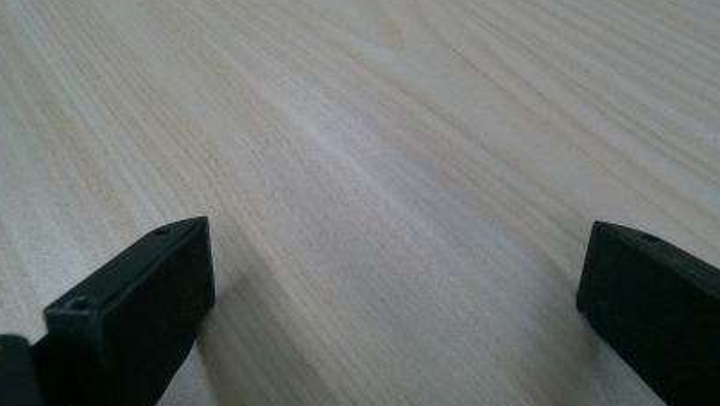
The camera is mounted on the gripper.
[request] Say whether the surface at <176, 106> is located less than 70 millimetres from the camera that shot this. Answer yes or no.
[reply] No.
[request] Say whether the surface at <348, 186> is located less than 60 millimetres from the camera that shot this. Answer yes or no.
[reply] No.
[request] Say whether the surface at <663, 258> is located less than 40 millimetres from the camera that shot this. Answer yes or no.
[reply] No.
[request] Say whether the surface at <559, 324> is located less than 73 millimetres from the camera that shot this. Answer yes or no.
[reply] No.
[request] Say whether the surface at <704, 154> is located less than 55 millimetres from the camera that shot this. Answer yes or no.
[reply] No.
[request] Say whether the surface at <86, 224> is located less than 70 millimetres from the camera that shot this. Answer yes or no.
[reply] No.
